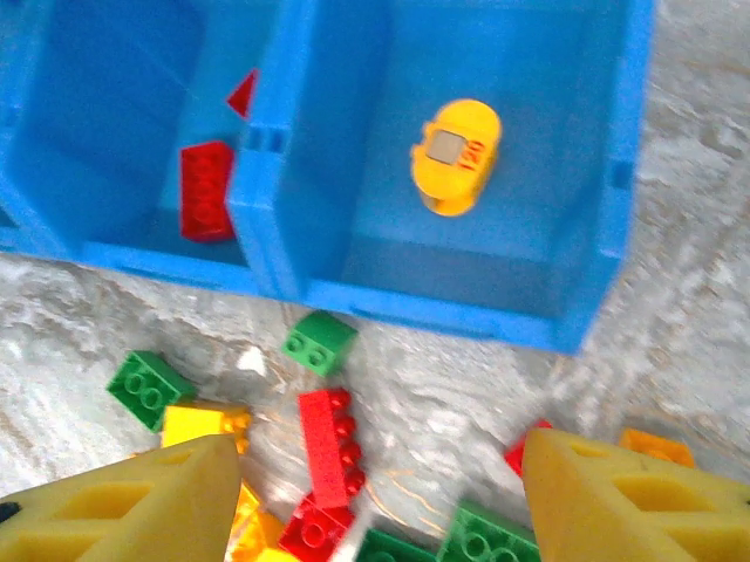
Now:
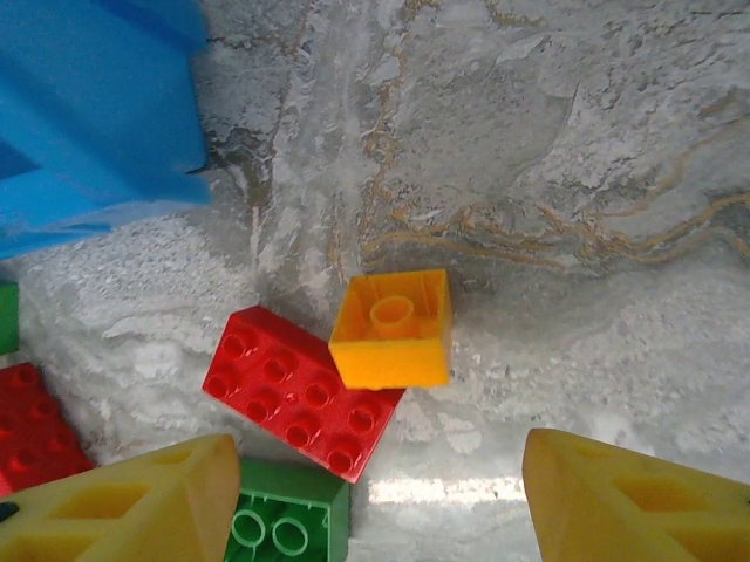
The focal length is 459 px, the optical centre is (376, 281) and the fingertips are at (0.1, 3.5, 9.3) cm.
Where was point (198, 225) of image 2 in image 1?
[517, 351]
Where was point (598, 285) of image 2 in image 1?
out of view
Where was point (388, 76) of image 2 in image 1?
[676, 320]
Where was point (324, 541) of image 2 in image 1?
out of view
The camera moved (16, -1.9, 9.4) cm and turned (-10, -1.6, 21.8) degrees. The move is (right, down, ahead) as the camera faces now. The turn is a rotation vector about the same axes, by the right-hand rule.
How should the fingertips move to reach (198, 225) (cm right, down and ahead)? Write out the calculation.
Match in image 1: (517, 351)
Lens distortion: small
With the camera's turn undone = (517, 351) rotated by (10, 1.6, -21.8) degrees = (532, 212)
Disparity in x = 532 - 198 = 334 px
Pixels from centre = 532 - 376 = 156 px
Depth = (focal length * move right - pixels from centre * move ahead) / disparity = (459 * 16 - 156 * 9.4) / 334 = (7344 - 1466.4) / 334 = 5877.6 / 334 = 17.6 cm
Right of the camera = (x - centre x) * depth / focal length = (198 - 376) * 17.6 / 459 = -6.8 cm
Down from the camera = (y - centre y) * depth / focal length = (225 - 281) * 17.6 / 459 = -2.1 cm
Offset = (right, down, depth) - fingertips = (-6.8, -2.1, 17.6) - (0.1, 3.5, 9.3) = (-6.9, -5.6, 8.3) cm
Would closing now pinch that exact spot? no
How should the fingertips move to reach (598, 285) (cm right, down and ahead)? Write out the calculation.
Match in image 1: out of view, so can't triangulate
Depth: about 14.2 cm
Right of the camera = (x - centre x) * depth / focal length = (598 - 376) * 14.2 / 459 = 6.9 cm
Down from the camera = (y - centre y) * depth / focal length = (285 - 281) * 14.2 / 459 = 0.1 cm
Offset = (right, down, depth) - fingertips = (6.9, 0.1, 14.2) - (0.1, 3.5, 9.3) = (6.8, -3.4, 4.9) cm
Would closing now pinch that exact spot? no
